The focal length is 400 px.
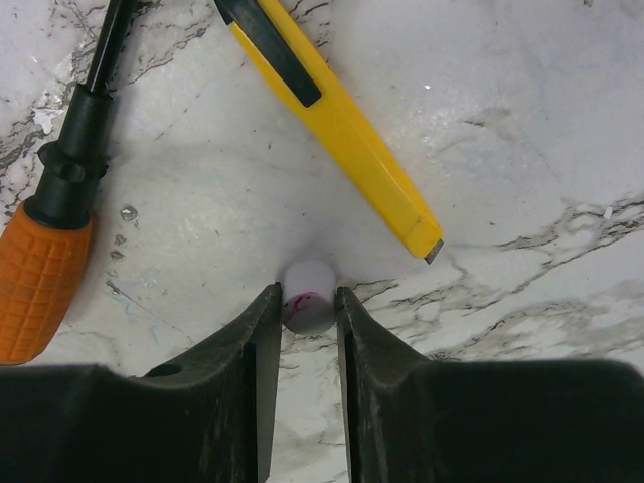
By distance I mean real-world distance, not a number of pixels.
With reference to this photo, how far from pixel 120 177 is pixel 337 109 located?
7.6 cm

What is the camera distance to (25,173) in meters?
0.130

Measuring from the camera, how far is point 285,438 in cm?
20.8

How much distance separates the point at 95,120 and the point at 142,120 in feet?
0.046

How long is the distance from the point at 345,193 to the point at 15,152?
0.356 feet

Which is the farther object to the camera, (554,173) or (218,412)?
(554,173)

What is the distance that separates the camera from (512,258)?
0.492 ft

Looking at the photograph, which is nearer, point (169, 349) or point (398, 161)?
point (398, 161)

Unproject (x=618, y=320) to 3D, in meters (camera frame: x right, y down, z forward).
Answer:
(0.126, 0.033, 0.168)

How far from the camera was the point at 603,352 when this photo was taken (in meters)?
0.178

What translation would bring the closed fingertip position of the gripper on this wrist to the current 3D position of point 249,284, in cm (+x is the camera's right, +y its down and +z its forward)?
(-2.4, -0.4, 0.6)

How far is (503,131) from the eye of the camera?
0.125 m

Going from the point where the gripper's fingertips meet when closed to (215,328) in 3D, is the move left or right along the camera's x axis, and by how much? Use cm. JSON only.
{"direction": "left", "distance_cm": 4.1}

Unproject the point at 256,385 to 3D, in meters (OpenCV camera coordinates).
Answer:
(-0.016, 0.034, 0.093)

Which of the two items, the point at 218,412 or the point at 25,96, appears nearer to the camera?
the point at 218,412

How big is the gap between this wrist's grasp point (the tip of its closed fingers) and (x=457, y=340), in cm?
7.2

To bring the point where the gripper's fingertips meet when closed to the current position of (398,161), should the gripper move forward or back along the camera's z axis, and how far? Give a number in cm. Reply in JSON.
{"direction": "back", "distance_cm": 2.0}

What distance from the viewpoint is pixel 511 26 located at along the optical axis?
0.359ft

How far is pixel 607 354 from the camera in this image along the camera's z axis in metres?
0.179

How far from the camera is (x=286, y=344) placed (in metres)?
0.173

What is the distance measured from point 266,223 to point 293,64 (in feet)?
0.184

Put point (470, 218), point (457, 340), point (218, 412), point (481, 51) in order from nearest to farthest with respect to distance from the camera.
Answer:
point (218, 412)
point (481, 51)
point (470, 218)
point (457, 340)

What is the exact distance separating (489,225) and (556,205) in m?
0.024

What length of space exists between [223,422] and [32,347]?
0.115 meters

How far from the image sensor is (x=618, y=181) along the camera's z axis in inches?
5.29

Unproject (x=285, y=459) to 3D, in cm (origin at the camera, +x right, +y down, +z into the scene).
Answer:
(-2.2, 12.0, 21.9)

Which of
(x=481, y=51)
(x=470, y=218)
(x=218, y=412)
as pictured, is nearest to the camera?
(x=218, y=412)
